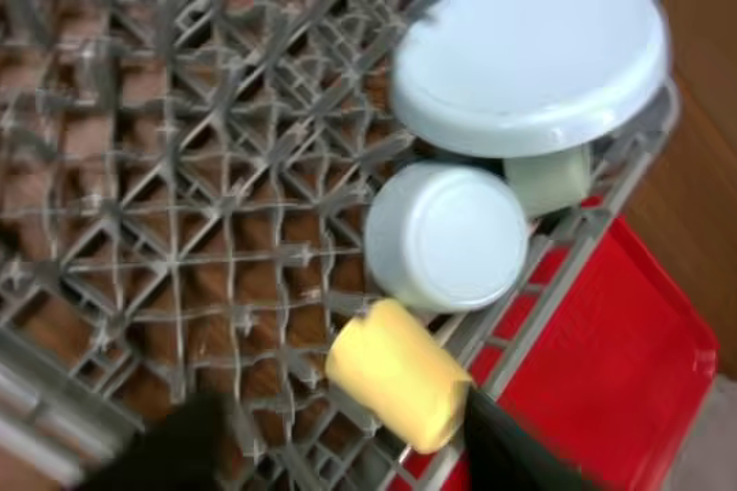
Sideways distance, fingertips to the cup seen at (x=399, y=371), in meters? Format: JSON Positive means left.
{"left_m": -0.036}

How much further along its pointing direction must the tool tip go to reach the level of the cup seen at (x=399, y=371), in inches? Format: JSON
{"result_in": 5.8}

